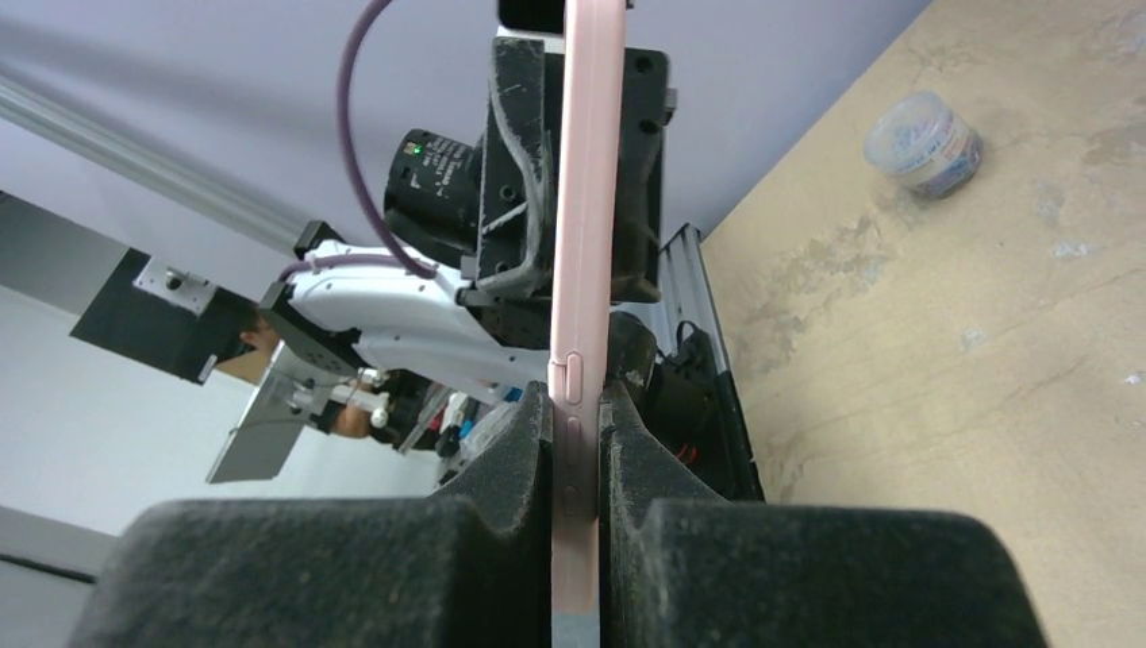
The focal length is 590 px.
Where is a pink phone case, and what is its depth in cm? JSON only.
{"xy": [579, 388], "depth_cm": 11.4}
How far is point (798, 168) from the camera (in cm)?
60.2
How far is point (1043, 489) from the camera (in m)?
0.289
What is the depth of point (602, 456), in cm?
9.4
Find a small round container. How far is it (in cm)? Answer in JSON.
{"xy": [920, 147], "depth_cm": 39.5}
